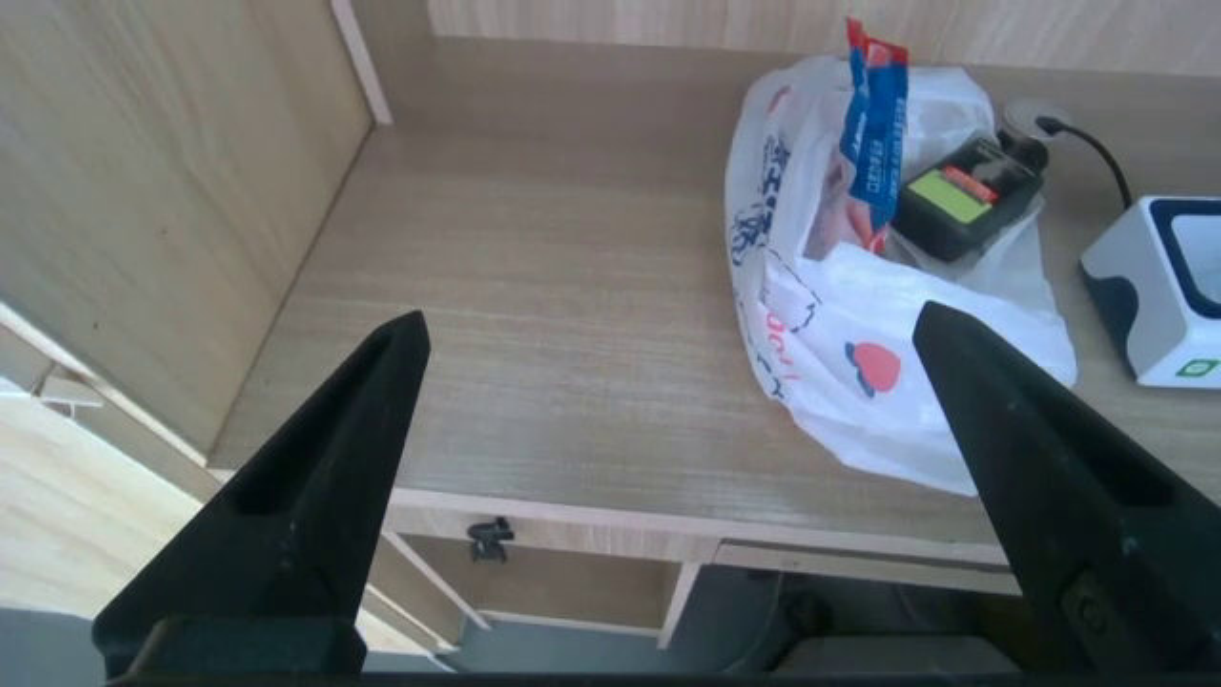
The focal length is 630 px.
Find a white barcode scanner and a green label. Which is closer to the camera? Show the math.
White barcode scanner: at (1166, 287), depth: about 37.4 cm
Green label: at (964, 201), depth: about 43.8 cm
Compare the depths: 37.4 < 43.8
Closer: white barcode scanner
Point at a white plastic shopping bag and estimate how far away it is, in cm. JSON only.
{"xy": [861, 353], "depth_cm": 30.7}
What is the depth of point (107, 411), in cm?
30.8
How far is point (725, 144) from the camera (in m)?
0.528
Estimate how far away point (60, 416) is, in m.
0.288
